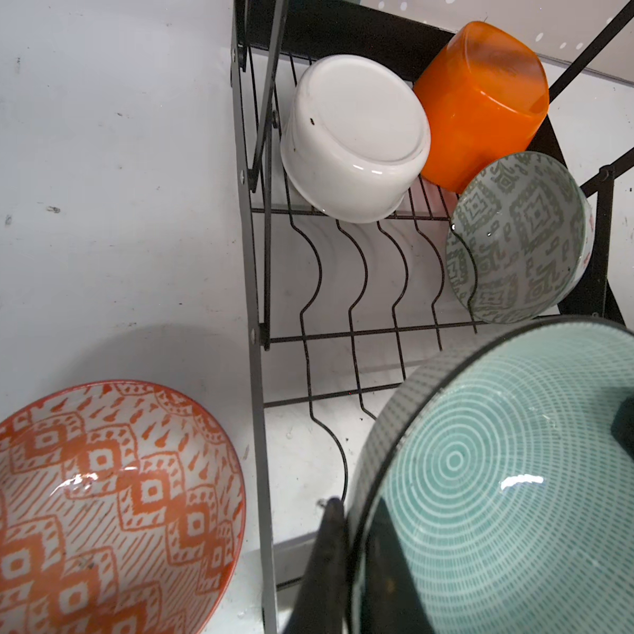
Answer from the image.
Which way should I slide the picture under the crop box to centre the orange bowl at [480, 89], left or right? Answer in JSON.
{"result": "left"}
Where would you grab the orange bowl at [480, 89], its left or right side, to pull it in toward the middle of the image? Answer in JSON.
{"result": "left"}
